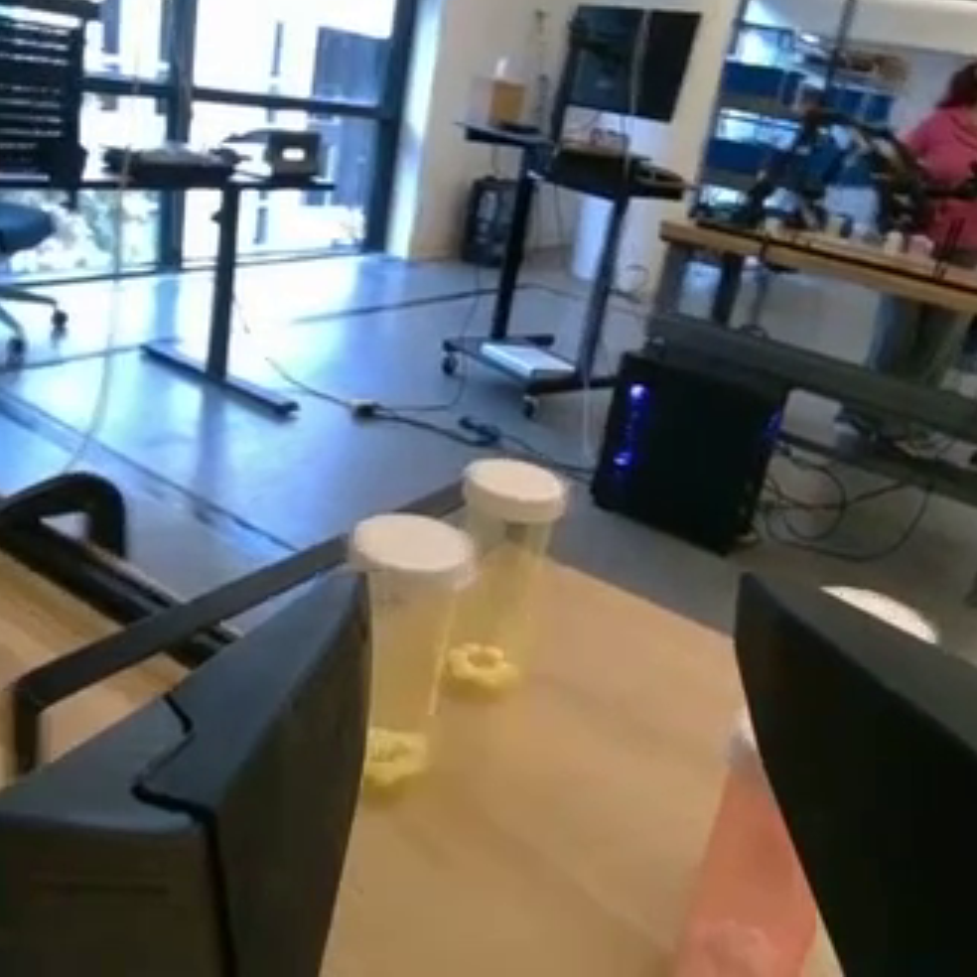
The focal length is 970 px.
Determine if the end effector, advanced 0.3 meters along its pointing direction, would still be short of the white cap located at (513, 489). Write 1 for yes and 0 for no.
0
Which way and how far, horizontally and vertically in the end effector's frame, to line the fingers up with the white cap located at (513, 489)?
left: 0.002 meters / down: 0.045 meters
